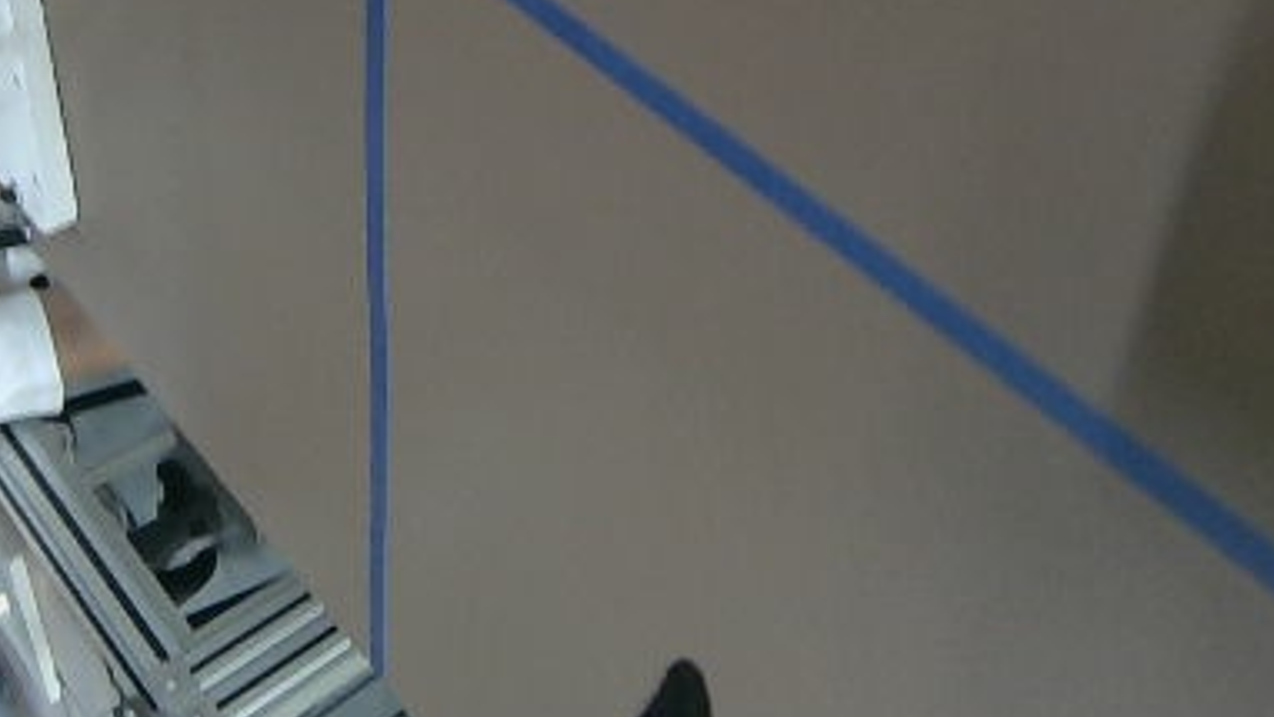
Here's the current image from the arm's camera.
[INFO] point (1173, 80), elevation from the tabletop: 0 millimetres
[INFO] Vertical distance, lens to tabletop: 222 millimetres
